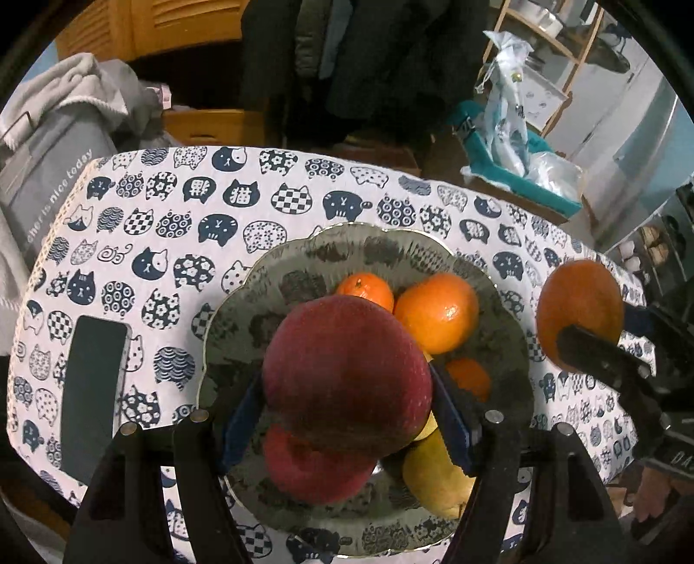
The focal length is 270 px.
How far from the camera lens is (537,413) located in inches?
7.40

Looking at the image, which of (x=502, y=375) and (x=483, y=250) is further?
(x=483, y=250)

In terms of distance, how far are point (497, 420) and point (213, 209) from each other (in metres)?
0.27

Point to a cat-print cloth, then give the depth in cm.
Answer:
(174, 217), 22.1 cm

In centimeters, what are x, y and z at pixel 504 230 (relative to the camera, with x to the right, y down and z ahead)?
(19.0, -7.5, 27.1)

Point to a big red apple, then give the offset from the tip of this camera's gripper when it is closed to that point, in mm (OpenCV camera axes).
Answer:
(347, 373), offset (1, -9, -50)

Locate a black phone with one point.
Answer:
(91, 391)

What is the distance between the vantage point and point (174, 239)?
0.701ft

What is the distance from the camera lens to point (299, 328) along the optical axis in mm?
90

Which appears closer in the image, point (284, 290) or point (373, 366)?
point (373, 366)

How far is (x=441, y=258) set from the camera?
0.22 meters

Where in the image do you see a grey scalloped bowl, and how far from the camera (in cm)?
(278, 282), 22.5 cm

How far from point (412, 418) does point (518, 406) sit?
5.75 inches

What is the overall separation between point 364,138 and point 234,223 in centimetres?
62.1

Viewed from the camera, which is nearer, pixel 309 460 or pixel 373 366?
pixel 373 366

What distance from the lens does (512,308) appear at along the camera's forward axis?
0.23 m

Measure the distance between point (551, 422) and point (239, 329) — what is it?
0.32m

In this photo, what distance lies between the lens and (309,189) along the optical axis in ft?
0.82

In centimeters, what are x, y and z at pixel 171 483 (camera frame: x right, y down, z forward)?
(-13.4, 14.6, 13.1)

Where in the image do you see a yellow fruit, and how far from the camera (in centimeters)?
(434, 477), 11.6 centimeters

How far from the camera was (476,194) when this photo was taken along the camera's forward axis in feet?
0.96

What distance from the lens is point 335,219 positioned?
25.3 centimetres
